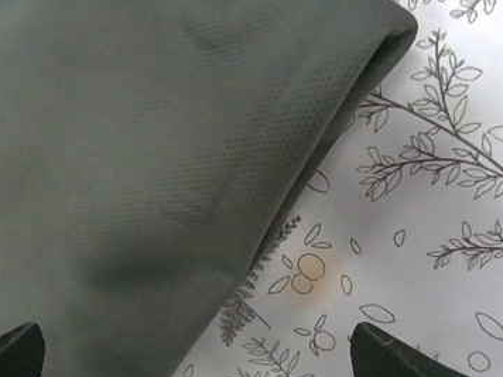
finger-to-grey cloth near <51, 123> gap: 7.5cm
